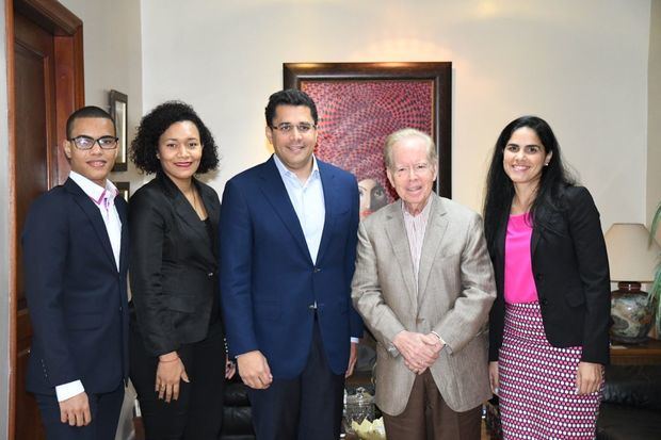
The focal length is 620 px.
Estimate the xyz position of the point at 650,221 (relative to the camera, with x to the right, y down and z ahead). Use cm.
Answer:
(205, 1, 395)

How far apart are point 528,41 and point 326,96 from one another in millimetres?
1343

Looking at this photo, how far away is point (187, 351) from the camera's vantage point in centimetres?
221

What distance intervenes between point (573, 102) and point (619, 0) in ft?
2.33

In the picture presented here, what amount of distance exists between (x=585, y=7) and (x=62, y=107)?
3193 mm

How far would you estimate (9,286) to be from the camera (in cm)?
215

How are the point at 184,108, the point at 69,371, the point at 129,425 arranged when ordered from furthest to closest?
the point at 129,425
the point at 184,108
the point at 69,371

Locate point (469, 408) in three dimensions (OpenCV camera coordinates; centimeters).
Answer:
(46, 63, 205)

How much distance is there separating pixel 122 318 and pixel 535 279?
1388 mm

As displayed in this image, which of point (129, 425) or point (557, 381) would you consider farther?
point (129, 425)

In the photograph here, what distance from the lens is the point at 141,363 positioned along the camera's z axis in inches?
85.4

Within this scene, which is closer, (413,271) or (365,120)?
(413,271)

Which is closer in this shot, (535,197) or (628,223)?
(535,197)

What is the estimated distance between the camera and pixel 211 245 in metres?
2.29

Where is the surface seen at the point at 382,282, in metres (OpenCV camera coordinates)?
(0.18, 0.22, 2.12)

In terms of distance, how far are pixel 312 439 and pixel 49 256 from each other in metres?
1.10

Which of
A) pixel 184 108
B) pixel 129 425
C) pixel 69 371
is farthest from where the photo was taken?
pixel 129 425

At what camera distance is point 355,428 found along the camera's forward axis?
265cm

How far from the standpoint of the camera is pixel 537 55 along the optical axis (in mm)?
3973

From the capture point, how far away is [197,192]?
2.43 meters

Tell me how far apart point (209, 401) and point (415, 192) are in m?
1.11

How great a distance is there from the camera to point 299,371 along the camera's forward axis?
2.16m

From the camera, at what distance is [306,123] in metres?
2.19
